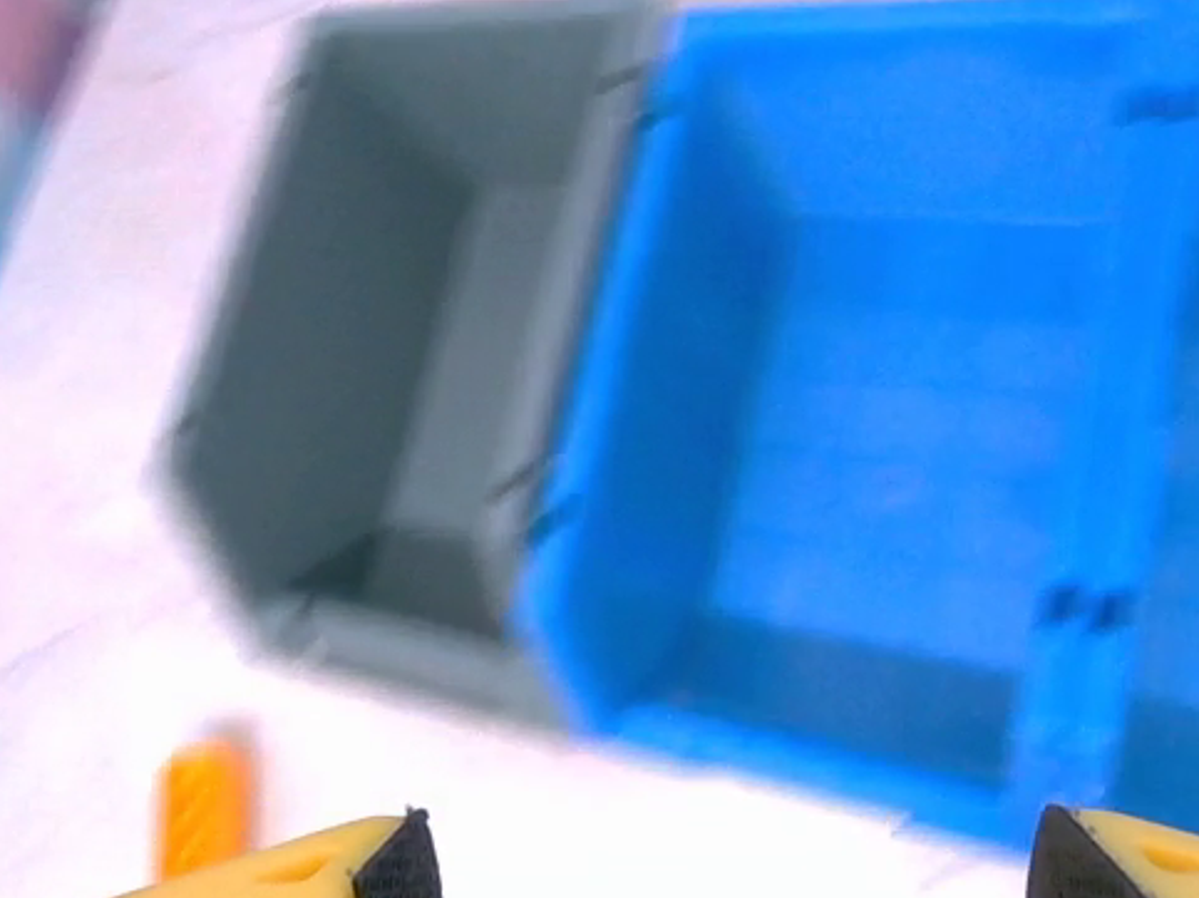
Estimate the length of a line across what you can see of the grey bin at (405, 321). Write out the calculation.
Real size ~ 24.9 cm
Edge pixels: (351, 671), (454, 4)
Apparent size = sqrt((454 - 351)**2 + (671 - 4)**2) = 675 px
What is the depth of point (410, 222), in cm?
43.1
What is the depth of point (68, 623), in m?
0.500
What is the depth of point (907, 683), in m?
0.348
